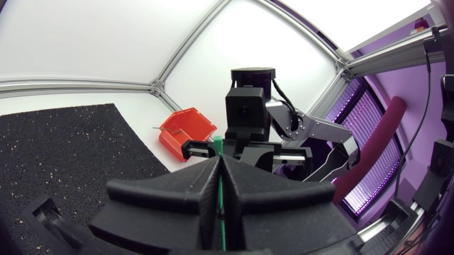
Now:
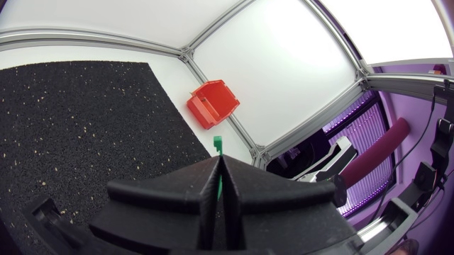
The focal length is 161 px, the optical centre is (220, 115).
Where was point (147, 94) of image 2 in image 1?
[113, 135]
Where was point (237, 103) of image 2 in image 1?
[214, 128]
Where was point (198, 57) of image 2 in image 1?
[169, 89]
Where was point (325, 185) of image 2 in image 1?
on the gripper
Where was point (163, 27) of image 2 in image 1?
[126, 64]
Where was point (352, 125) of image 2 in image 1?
[348, 120]
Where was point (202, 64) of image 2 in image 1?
[174, 94]
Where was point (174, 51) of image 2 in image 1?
[144, 86]
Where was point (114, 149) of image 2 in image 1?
[79, 193]
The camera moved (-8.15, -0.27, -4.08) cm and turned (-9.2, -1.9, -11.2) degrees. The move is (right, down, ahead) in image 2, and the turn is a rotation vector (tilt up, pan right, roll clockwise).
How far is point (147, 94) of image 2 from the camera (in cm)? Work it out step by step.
In image 1: (113, 135)
Lens distortion: too large to triangulate
Depth ≈ 43.9 cm
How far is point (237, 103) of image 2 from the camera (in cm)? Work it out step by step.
In image 1: (214, 128)
Lens distortion: small
With the camera's turn undone = (214, 128) rotated by (9.2, 1.9, 11.2) degrees = (219, 101)
Parallax in x = 219 - 237 = -18 px
Pixels from centre = 219 - 220 = -1 px
Depth = (focal length × move right - pixels from centre × move ahead) / parallax = (161 × (-8.15) - (-1) × (-4.08)) / (-18) = (-1312.15 - 4.08) / (-18) = -1316.23 / (-18) = 73.1 cm
